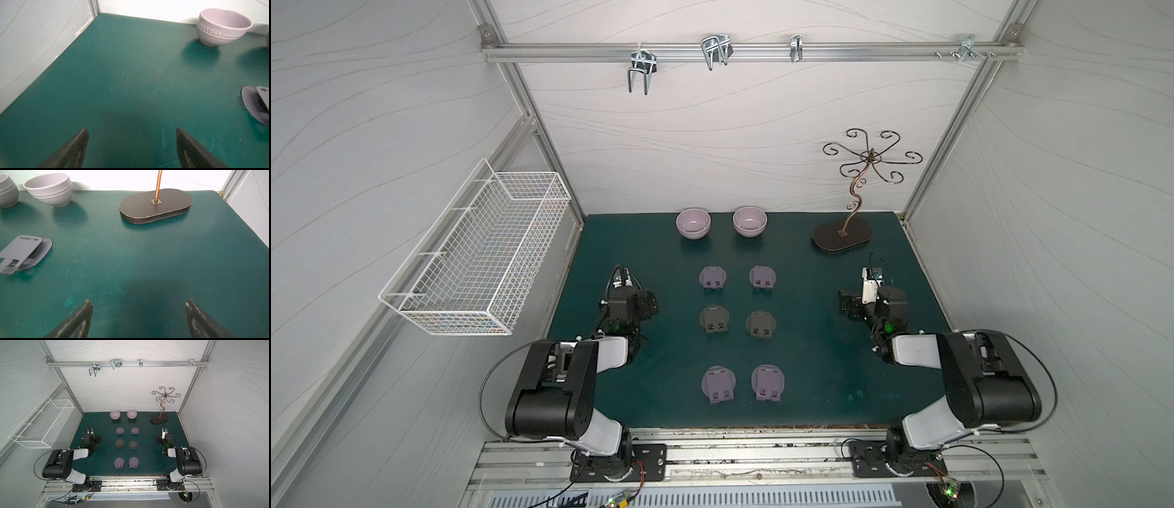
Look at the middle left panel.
### In terms of distance from the camera, does the spot at (35, 254) exceed the spot at (72, 299)? Return JSON.
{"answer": true}

### What's the range from the camera to the jewellery stand stem at (157, 184) (m)? Return JSON.
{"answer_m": 0.245}

### Checking: how far is the spot at (204, 237) from my camera right now (m)? Return JSON.
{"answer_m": 0.224}

